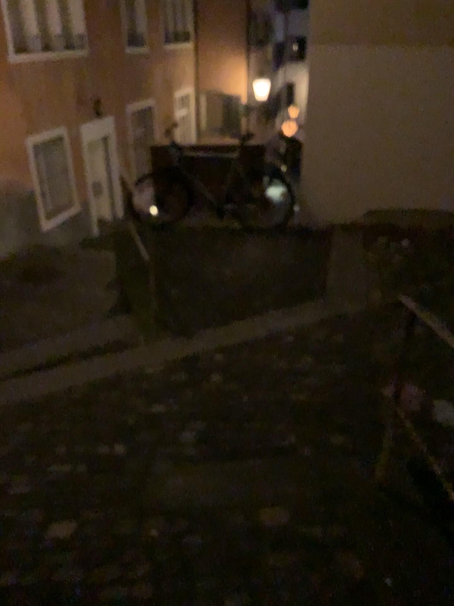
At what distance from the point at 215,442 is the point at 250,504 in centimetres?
51

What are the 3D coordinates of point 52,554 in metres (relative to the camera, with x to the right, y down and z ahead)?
(-0.59, 0.87, 1.72)

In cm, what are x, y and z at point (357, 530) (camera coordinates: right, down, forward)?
(45, 81, 176)

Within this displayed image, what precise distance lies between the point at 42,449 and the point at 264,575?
4.17 feet

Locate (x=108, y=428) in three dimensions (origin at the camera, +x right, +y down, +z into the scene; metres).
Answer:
(-0.59, 0.66, 2.56)

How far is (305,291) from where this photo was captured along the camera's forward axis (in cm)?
421

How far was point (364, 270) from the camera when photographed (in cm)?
446

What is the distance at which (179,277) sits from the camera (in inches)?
185

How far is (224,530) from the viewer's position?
1.79m

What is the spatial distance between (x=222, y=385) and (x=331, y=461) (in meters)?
0.91

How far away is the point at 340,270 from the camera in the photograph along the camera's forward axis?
449cm

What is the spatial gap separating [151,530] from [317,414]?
1.14 m

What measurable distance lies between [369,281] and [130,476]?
2.75 metres

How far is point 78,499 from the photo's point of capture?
2.03 metres

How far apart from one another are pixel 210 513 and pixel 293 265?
3.23 metres

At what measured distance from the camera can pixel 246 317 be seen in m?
3.84

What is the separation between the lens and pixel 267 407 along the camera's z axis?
2.71 metres

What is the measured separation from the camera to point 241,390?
2.88 metres
